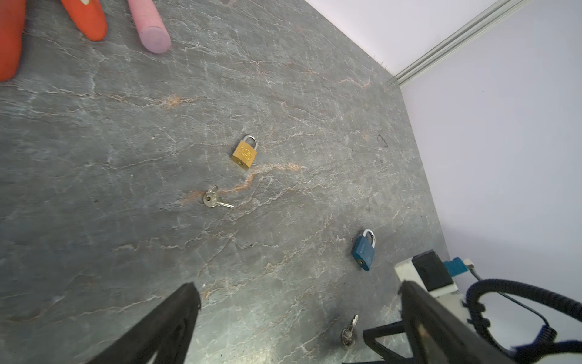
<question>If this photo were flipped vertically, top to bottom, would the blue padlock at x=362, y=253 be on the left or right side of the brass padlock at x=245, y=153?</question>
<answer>right</answer>
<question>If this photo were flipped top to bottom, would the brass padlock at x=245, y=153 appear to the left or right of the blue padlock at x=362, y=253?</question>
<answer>left</answer>
